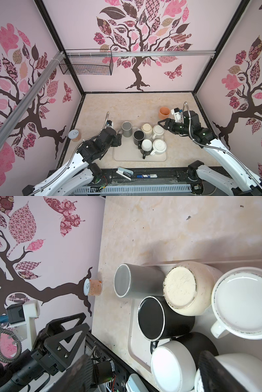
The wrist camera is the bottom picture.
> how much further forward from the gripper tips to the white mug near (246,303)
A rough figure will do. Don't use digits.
eight centimetres
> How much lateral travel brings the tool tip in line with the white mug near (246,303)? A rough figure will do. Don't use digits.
right by twelve centimetres
